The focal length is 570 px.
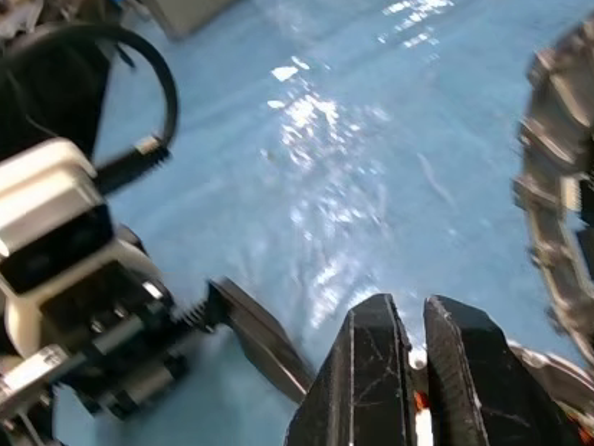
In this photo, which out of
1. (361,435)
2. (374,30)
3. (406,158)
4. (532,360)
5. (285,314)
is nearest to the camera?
(361,435)

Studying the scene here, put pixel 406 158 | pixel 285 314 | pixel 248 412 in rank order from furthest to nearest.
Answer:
1. pixel 406 158
2. pixel 285 314
3. pixel 248 412

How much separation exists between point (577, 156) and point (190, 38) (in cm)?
70.6

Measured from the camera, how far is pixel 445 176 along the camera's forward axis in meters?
0.282

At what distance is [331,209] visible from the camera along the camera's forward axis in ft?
1.008

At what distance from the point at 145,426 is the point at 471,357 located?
0.213 m

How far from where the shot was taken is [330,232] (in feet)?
0.958

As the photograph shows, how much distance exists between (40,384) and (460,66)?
292mm

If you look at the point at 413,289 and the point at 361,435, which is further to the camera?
the point at 413,289

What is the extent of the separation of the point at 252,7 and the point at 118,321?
0.582 meters

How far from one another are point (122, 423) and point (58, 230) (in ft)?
0.359

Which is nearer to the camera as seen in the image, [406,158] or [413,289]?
[413,289]

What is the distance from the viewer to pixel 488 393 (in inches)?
2.58

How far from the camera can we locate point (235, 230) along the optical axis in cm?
34.2

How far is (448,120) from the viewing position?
0.318m

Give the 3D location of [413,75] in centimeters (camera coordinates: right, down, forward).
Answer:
(7.9, -9.8, 37.9)

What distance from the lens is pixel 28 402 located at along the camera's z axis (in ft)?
0.709

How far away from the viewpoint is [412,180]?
294 millimetres

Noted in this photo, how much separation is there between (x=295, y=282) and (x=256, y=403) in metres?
0.066

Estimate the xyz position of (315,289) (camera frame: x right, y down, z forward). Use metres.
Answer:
(0.009, 0.032, 0.265)

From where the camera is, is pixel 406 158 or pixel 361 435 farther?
pixel 406 158

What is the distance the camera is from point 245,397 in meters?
0.236

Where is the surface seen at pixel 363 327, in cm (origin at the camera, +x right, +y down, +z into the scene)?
(1.0, 1.5, 8.2)
